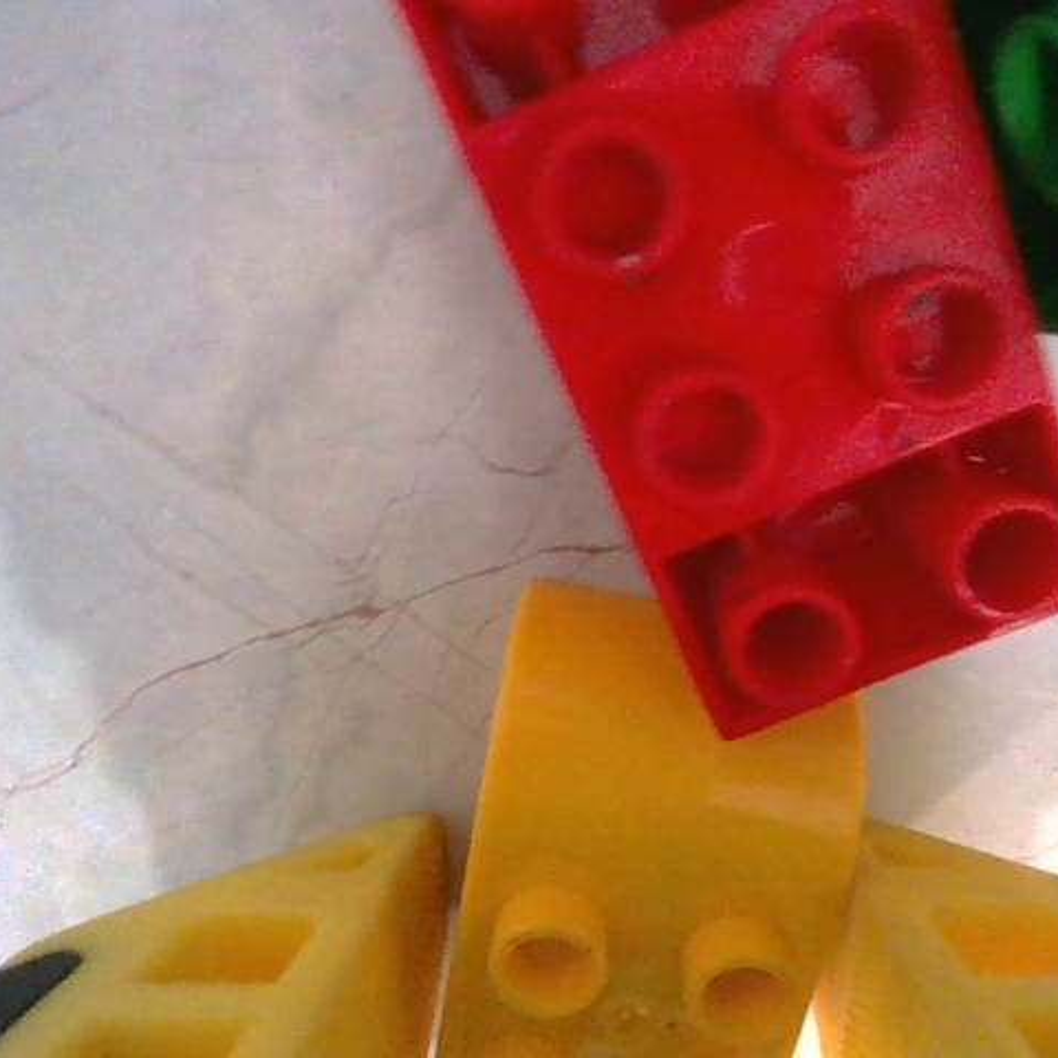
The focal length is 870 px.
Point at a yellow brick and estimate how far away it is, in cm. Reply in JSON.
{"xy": [657, 891], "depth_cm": 7.2}
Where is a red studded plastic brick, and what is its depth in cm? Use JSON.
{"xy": [746, 199], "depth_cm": 5.4}
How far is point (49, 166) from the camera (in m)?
0.071
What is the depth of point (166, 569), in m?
0.081
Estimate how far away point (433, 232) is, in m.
0.073
